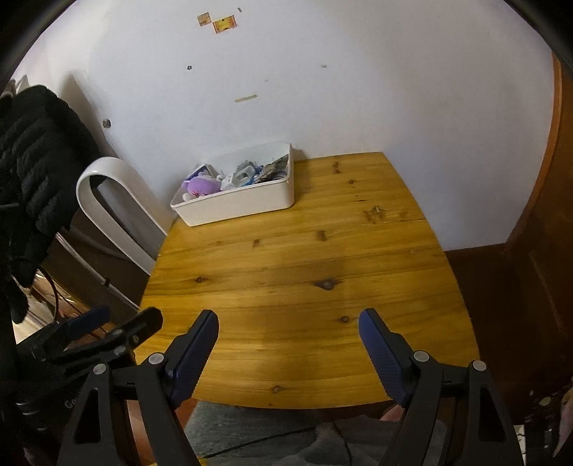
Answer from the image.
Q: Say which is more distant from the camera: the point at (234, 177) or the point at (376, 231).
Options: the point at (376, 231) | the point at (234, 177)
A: the point at (234, 177)
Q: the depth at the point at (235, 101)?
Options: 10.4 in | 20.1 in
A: 20.1 in
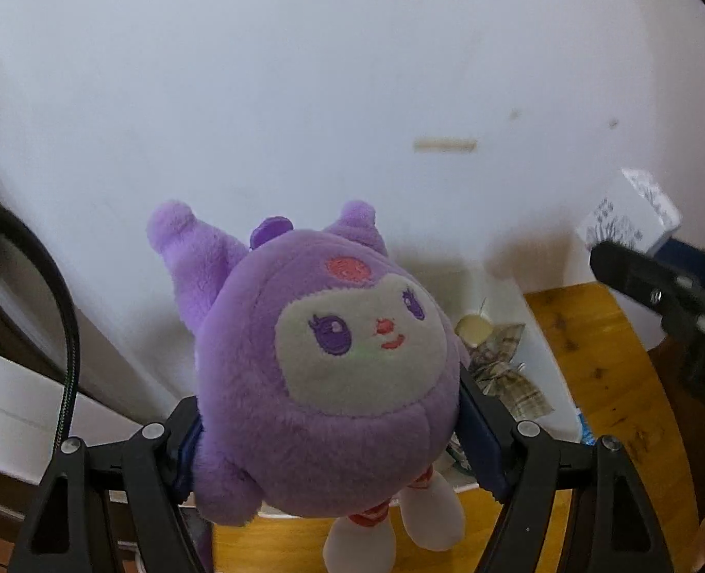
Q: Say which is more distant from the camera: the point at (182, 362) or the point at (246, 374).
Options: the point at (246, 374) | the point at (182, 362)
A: the point at (182, 362)
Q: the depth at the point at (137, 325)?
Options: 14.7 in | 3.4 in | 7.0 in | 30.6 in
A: 14.7 in
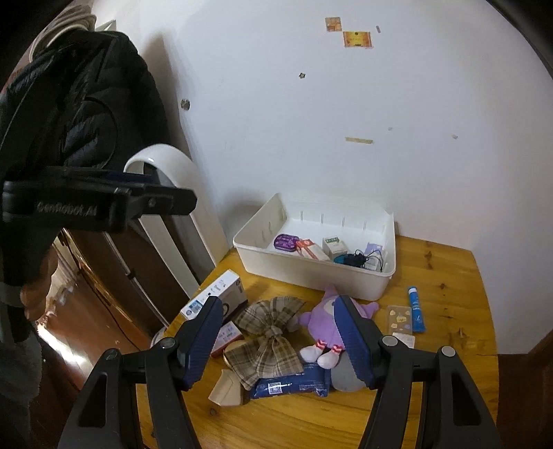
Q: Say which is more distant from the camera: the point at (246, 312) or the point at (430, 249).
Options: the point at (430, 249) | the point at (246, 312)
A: the point at (430, 249)
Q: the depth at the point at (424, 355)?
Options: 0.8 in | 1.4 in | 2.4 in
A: 2.4 in
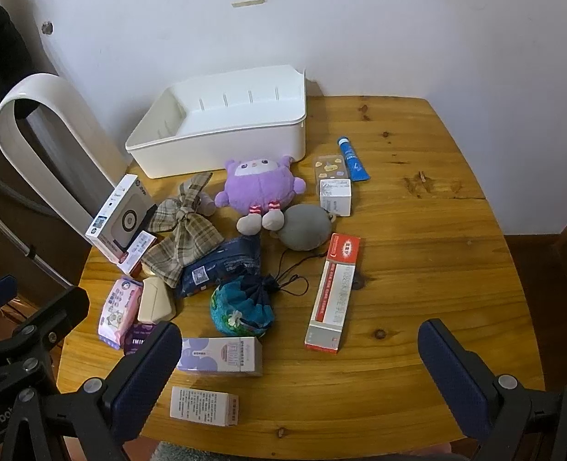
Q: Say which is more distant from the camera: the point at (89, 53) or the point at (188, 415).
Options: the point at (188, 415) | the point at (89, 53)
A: the point at (89, 53)
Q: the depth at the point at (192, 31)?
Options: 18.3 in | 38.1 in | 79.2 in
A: 18.3 in
